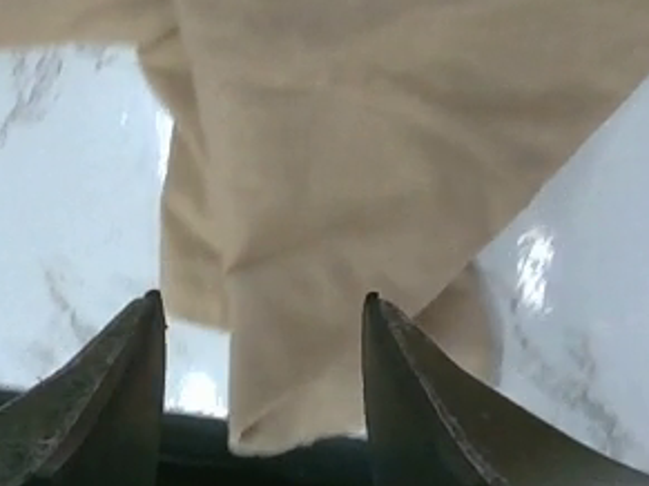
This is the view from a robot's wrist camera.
[request] I'd like the distance from the camera to the point at (295, 14). In centimeters, please.
[reply] 24.0
[request] What distance is there between the point at (331, 81) and the point at (277, 7) in centimeters?
[reply] 2.7
[request] Which object, the point at (12, 199) or the point at (453, 411), has more distance to the camera?
[reply] point at (12, 199)
[request] Let me know whether the point at (520, 393) is farther from the camera than 20cm.
[reply] yes
